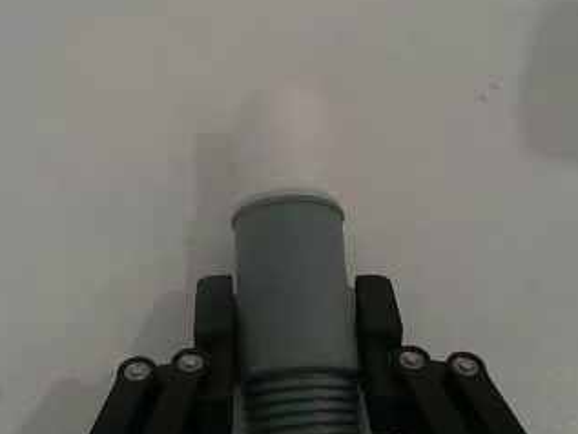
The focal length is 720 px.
the spot at column 303, row 429 distance from viewpoint (meters): 0.14
the spot at column 254, row 398 range from camera (meters): 0.14
measured depth of the spot at column 318, row 330 (meters): 0.14
spatial distance the spot at column 166, row 413 to the spot at column 347, row 329 (meters): 0.04
depth to the spot at column 166, row 413 (meters): 0.13
camera depth of the spot at column 392, row 325 (meters): 0.15
the spot at column 303, row 429 ↔ the spot at column 318, row 330 distance (meters): 0.02
